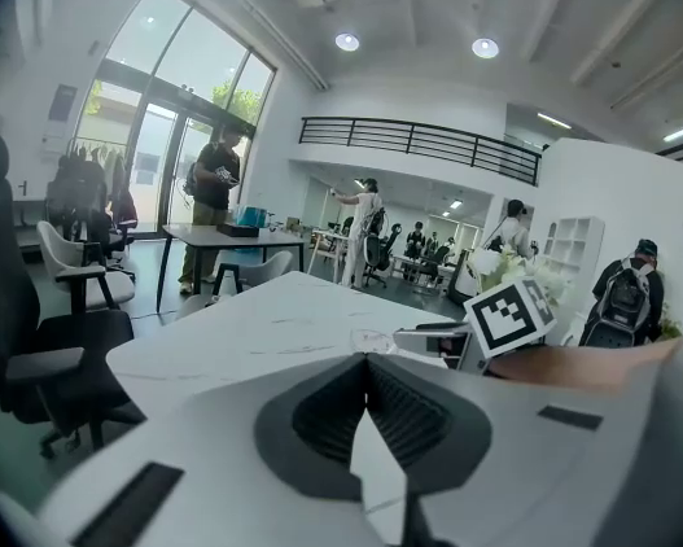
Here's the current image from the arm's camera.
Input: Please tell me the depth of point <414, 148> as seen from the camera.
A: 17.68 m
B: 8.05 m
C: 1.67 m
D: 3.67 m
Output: D
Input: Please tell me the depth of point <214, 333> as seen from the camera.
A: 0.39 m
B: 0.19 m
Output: A
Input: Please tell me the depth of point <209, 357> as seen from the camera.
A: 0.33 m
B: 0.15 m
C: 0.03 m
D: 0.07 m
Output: A
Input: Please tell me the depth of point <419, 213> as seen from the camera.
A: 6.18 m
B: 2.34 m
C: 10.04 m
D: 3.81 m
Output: A
